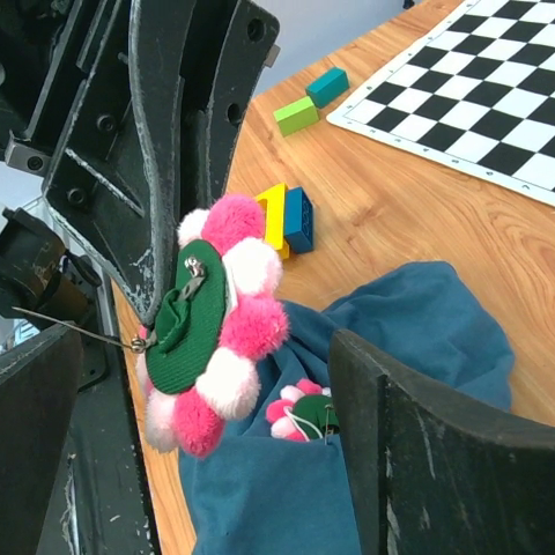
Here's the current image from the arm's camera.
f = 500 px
<question>tcp to the blue brick at 297,224 along the approach axis, how far</question>
<answer>26.5 cm</answer>
<question>I want to know the distance between the gripper fingertips and the garment at 266,491.</question>
<answer>12.4 cm</answer>
<question>In the photo, does the blue brick at 297,224 appear to the left of the hand?</question>
<answer>no</answer>
